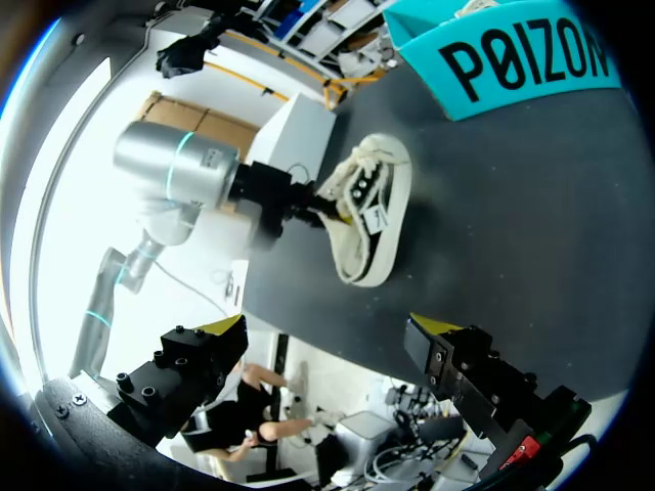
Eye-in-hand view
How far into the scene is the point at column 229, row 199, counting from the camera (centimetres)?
About 26.6 centimetres.

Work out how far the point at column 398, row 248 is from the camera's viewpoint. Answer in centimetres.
Roughly 30.6 centimetres from the viewpoint.

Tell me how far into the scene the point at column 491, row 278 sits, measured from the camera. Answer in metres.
Estimated at 0.187 metres.

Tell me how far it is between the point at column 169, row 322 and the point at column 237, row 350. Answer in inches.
Best guess: 67.0 inches.

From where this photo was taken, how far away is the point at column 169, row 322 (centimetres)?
Approximately 122.9 centimetres.

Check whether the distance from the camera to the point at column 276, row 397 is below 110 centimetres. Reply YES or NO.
NO

